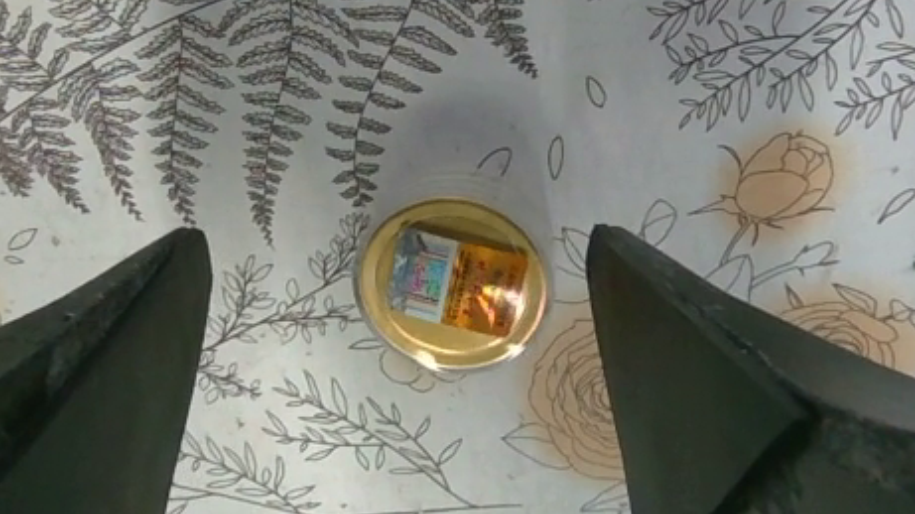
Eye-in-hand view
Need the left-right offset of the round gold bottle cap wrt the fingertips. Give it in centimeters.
right by 1.0
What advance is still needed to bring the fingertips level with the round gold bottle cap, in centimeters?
0.6
